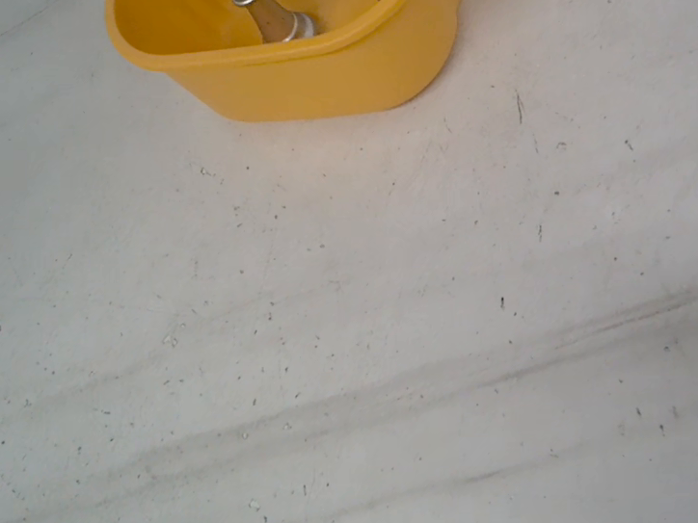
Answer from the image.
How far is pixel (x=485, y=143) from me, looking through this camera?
Approx. 0.287 m.
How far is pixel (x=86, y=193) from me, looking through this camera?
Approx. 0.391 m.
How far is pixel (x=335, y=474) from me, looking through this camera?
Approx. 0.264 m.
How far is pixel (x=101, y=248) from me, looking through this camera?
Approx. 0.370 m.
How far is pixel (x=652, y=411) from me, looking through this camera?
Approx. 0.216 m.
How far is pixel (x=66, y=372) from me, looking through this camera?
Approx. 0.349 m.
